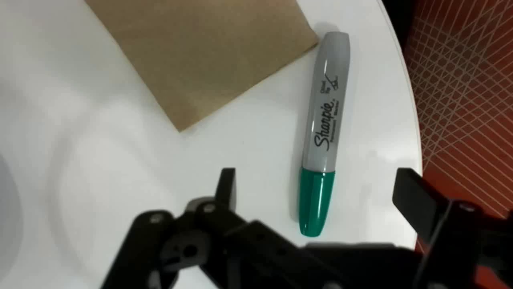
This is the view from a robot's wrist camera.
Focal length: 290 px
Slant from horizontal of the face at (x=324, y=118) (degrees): 9
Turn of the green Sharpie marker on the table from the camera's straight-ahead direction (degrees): 1
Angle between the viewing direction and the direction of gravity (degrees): 17
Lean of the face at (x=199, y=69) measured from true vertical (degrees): 90
